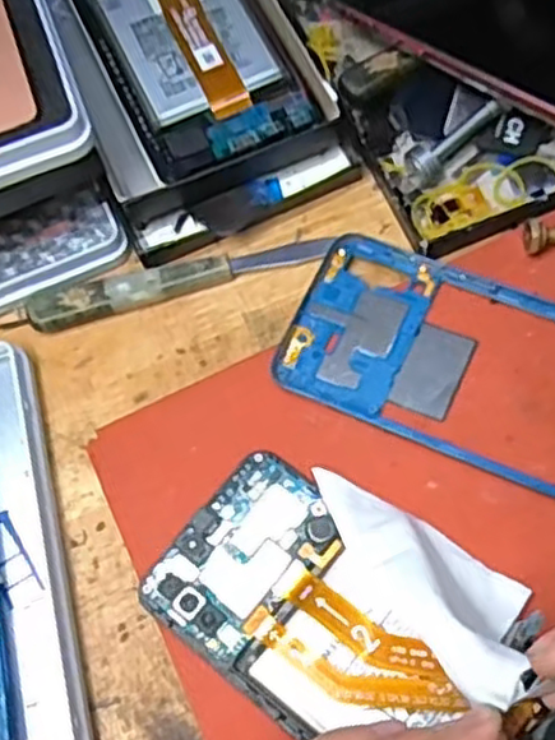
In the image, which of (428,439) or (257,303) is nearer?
(428,439)

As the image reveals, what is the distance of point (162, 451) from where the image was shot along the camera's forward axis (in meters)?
0.329

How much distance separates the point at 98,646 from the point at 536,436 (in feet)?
0.582

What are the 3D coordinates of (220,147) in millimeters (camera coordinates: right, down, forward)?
(-23, -91, 355)

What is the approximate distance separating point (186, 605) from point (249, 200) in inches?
6.64

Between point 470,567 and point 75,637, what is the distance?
0.143 meters

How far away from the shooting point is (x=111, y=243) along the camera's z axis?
0.363 meters

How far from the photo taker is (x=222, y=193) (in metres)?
0.364

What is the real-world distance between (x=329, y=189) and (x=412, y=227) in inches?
1.62

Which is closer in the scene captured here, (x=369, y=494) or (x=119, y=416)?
(x=369, y=494)

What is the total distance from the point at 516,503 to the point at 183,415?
0.430 ft

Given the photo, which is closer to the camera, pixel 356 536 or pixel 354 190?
pixel 356 536

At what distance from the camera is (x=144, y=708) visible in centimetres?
29.6

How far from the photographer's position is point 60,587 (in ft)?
1.013

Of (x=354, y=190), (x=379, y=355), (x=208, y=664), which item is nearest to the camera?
(x=208, y=664)

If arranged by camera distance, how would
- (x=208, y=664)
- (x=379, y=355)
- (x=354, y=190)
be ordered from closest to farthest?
1. (x=208, y=664)
2. (x=379, y=355)
3. (x=354, y=190)

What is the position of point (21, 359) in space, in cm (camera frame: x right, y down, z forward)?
(-10.1, -0.4, 34.6)

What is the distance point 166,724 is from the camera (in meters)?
0.293

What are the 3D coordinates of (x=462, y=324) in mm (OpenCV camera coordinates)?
(73, -18, 334)

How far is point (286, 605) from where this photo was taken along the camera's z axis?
29.2 centimetres

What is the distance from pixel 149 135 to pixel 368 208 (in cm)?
9.5

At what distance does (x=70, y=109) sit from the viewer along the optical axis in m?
0.312

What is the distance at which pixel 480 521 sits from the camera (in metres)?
0.301
